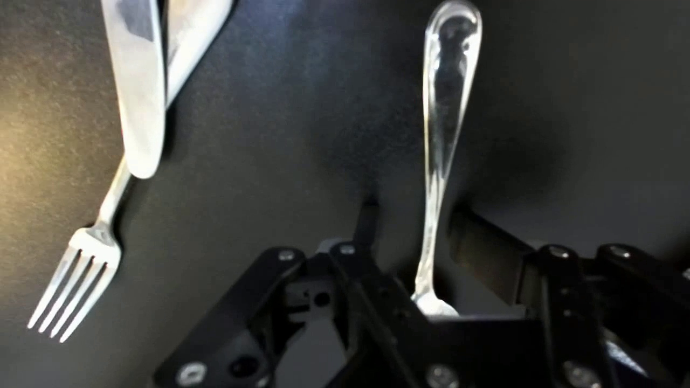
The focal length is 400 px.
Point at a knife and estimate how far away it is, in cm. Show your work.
Position in the image: (130, 15)
Edge pixels: (116, 90), (164, 83)
Apparent size = √((164 − 116)² + (90 − 83)²) = 49 px
Actual size ≈ 1.8 cm
Depth = focal length × actual size ÷ apparent size = 400 × 1.8 ÷ 49 = 14.7 cm
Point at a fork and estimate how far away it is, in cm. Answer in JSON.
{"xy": [94, 247], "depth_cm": 19.2}
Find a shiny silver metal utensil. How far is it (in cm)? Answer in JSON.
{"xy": [454, 27], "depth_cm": 12.8}
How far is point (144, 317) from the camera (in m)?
0.218
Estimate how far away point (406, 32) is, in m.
0.132
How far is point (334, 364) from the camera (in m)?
0.208
